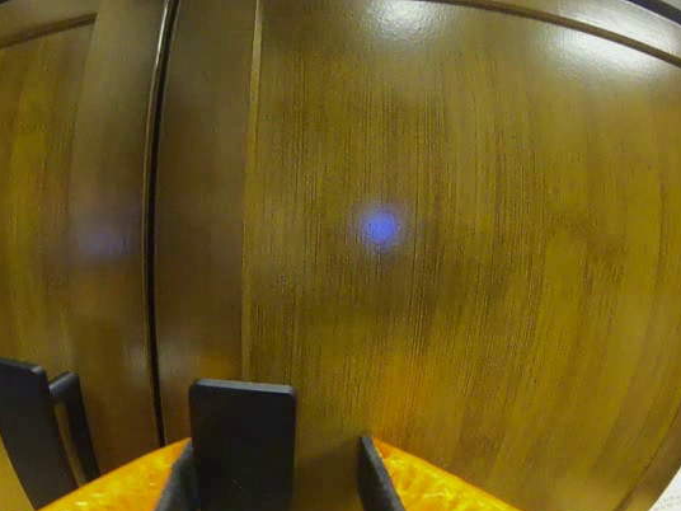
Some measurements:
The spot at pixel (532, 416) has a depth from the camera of 14.1 cm.
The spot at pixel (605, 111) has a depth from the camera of 12.7 cm.
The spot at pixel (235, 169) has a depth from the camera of 12.9 cm.
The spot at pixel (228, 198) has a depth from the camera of 13.0 cm.
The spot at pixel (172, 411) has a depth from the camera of 13.6 cm.
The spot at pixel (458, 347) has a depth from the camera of 13.7 cm.
